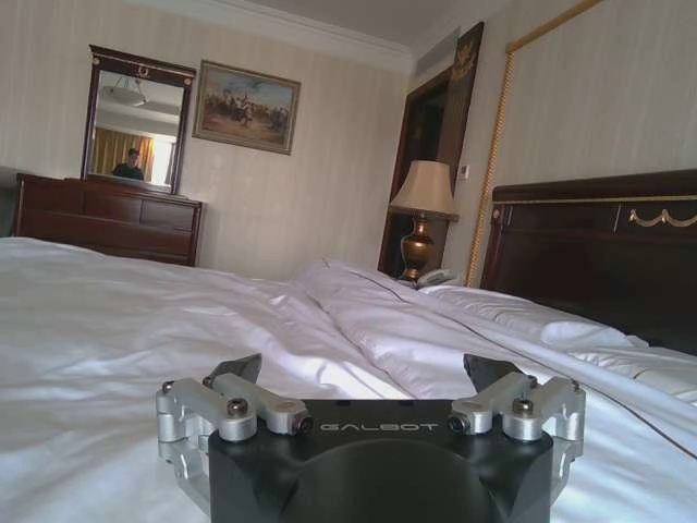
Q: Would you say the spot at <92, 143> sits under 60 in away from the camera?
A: No.
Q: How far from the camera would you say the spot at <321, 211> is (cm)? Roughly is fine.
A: 377
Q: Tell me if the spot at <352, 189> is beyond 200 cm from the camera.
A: Yes.
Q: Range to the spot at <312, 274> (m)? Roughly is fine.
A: 1.61
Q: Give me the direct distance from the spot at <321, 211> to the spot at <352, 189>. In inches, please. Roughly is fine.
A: 13
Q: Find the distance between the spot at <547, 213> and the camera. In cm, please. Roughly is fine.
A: 182
